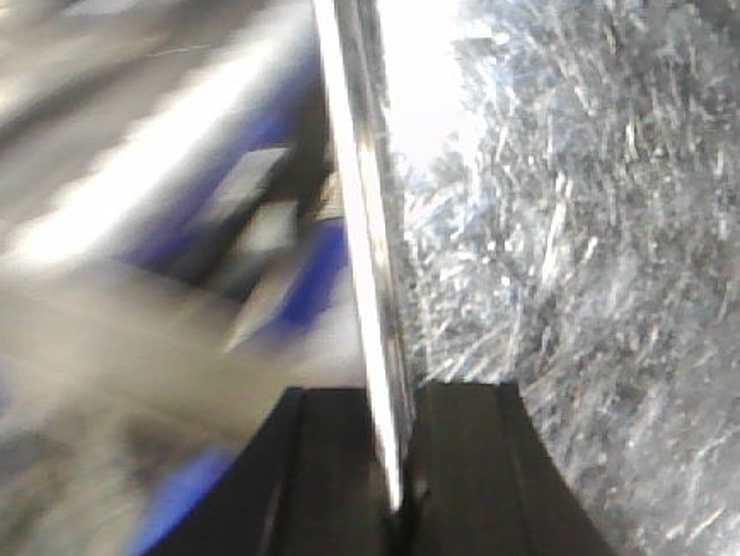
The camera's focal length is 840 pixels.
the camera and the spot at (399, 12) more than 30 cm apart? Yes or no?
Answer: no
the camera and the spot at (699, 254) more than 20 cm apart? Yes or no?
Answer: no
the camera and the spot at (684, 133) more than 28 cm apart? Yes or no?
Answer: no
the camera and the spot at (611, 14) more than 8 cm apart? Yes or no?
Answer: yes
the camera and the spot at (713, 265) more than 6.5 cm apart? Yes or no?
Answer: yes
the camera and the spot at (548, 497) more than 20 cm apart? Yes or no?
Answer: no
